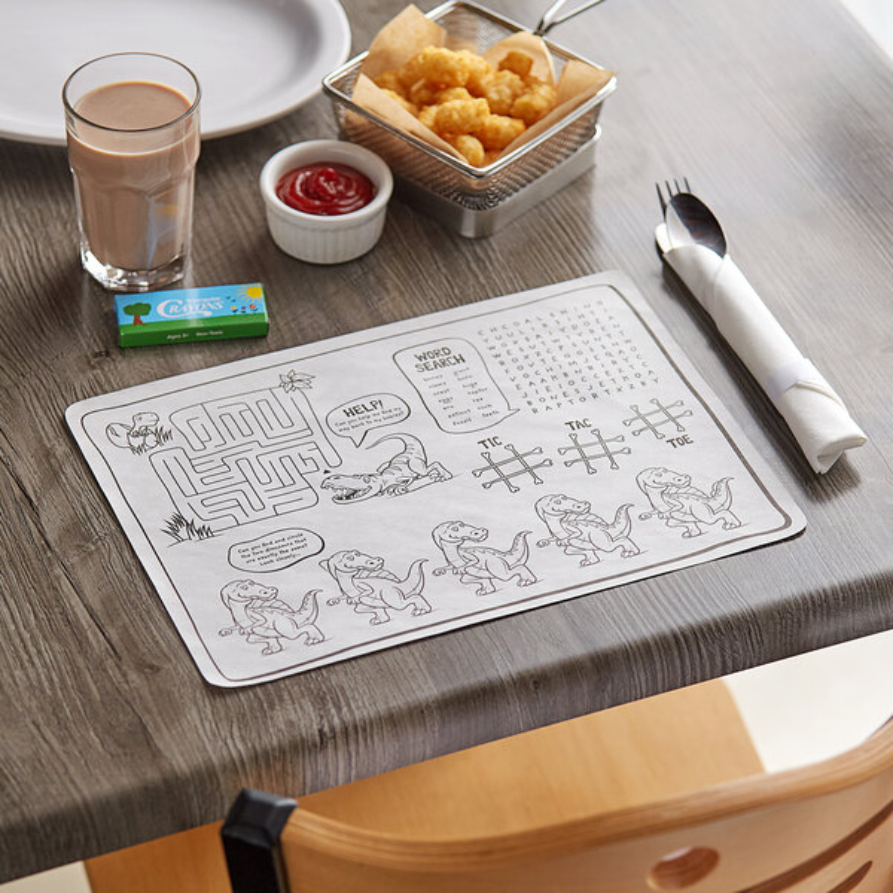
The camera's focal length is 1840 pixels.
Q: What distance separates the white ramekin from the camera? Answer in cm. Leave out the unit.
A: 105.4
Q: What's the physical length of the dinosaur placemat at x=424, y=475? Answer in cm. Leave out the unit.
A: 32.8
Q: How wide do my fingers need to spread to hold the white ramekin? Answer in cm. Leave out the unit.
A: 7.8
